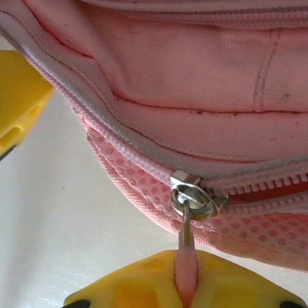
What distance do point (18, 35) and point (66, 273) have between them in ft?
0.550

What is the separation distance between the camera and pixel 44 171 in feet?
0.735

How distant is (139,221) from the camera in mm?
191

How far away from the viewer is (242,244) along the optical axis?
0.396ft

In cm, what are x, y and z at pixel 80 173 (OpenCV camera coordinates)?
(-5.0, 1.3, 20.9)

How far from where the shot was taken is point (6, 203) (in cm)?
24.5

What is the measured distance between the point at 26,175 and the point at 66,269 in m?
0.075

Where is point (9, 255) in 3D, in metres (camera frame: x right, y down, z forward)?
(-0.116, 0.082, 0.250)

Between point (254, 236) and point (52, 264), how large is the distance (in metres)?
0.168

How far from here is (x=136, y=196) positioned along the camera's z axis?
0.478 ft

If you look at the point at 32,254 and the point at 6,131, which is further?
the point at 32,254

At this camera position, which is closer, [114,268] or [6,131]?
[6,131]

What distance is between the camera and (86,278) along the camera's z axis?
0.215 m

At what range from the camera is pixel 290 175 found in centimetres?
10.3

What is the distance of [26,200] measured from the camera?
235 millimetres

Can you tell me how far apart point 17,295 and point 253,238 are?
0.706 feet

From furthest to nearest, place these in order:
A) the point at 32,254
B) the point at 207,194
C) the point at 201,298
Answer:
the point at 32,254
the point at 207,194
the point at 201,298
